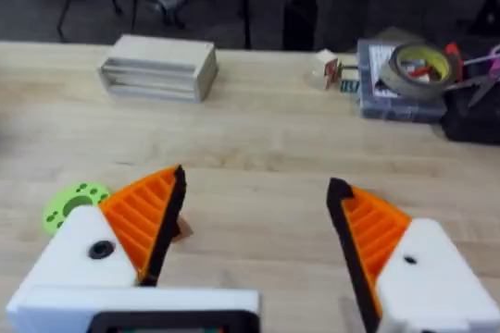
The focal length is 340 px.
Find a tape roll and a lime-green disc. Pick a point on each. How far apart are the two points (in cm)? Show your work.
Tape roll: at (414, 88), depth ≈ 52.8 cm
Lime-green disc: at (85, 193), depth ≈ 45.9 cm
Offset across the image ≈ 50.4 cm
Depth offset = 52.8 - 45.9 = 6.9 cm
Total distance = √(offset across the image² + depth offset²) = √(50.4² + 6.9²) = 50.9 cm
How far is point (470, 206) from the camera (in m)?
0.456
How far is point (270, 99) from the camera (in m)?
0.602
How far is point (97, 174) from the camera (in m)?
0.503
